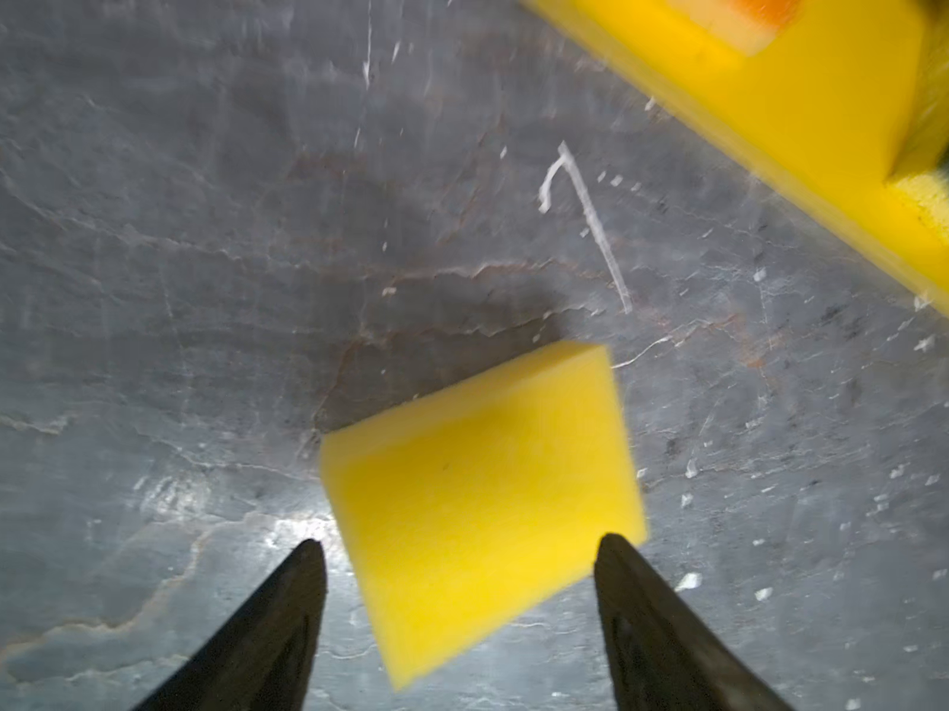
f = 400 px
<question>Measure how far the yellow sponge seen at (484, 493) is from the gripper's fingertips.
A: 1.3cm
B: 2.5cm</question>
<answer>B: 2.5cm</answer>
